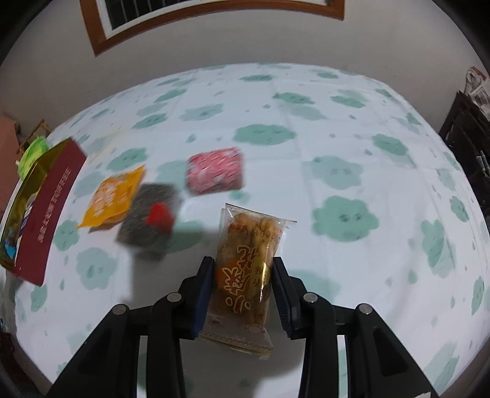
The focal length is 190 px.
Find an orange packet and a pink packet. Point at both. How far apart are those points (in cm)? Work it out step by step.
Orange packet: at (113, 199), depth ≈ 14.9 cm
Pink packet: at (216, 170), depth ≈ 14.9 cm
Difference in the image plane ≈ 10.3 cm
Depth difference = 14.9 − 14.9 = 0.0 cm
Total distance = √(difference in the image plane² + depth difference²) = √(10.3² + 0.0²) = 10.3 cm
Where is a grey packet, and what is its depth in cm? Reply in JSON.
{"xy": [150, 217], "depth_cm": 12.7}
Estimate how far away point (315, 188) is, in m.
0.16
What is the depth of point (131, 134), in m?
0.24
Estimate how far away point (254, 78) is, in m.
0.31
